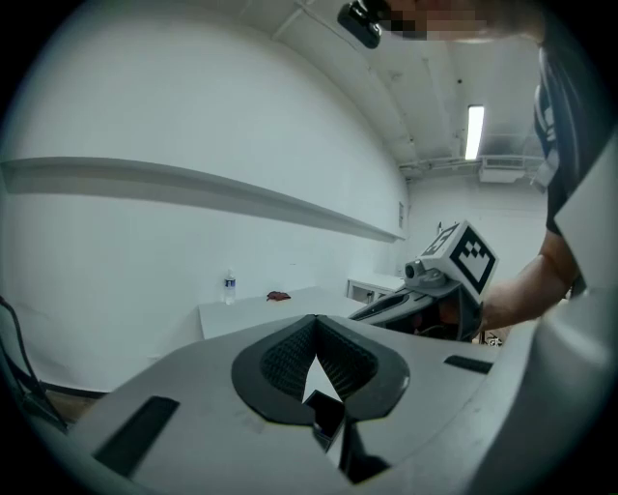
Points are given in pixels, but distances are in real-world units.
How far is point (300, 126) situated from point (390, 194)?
6.803 ft

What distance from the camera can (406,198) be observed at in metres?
3.277

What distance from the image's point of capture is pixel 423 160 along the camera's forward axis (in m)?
2.440

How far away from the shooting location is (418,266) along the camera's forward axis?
0.480ft

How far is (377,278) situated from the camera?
175.8cm

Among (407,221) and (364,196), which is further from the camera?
(407,221)

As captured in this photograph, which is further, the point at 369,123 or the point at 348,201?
the point at 369,123

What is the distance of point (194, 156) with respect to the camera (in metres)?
0.500

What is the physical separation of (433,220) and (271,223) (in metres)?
4.086

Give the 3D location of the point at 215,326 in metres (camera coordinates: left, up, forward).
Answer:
(0.444, -0.373, 0.561)

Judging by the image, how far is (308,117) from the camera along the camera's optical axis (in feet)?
3.152

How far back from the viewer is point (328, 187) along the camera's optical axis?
1.179 meters

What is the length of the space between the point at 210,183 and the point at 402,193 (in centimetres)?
363.9

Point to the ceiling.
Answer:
[439, 106]

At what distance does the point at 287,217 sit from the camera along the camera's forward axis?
1.062m

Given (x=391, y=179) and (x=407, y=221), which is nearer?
(x=391, y=179)

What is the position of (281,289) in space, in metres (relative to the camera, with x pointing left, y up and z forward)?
(0.227, -0.333, 1.091)

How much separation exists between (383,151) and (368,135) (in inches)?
24.75
